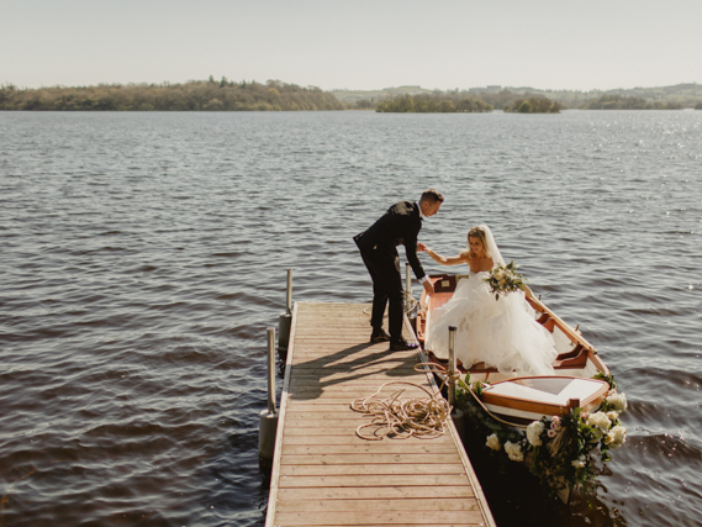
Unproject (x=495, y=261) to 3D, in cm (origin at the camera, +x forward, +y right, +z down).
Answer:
(914, 223, -4)

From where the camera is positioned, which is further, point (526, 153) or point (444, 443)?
point (526, 153)

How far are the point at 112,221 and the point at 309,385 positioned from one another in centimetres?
1780

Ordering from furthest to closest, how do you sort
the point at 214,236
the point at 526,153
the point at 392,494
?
the point at 526,153, the point at 214,236, the point at 392,494

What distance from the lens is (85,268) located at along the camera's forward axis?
680 inches

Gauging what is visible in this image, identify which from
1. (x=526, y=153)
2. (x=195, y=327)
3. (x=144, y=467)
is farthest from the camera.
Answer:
(x=526, y=153)

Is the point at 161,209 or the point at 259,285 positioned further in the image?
the point at 161,209

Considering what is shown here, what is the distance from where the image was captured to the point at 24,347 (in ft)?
39.4

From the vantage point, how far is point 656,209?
27.1m

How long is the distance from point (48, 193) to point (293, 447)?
87.7 feet

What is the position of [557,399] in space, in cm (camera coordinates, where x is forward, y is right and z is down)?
(698, 244, 161)

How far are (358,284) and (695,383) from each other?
28.6 feet

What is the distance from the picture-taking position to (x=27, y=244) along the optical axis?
19487 millimetres

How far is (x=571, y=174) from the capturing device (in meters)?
40.0

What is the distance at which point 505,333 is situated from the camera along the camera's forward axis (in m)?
8.81

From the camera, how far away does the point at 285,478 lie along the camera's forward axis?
20.1 ft

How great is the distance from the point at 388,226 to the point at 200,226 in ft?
52.3

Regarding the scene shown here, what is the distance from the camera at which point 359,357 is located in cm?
922

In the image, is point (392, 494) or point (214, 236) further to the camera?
point (214, 236)

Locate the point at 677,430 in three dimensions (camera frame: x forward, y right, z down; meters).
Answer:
(9.26, 5.15, 2.62)

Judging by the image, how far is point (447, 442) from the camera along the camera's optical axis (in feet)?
22.5

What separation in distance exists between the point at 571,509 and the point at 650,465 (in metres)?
1.93

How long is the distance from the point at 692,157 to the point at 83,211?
1969 inches
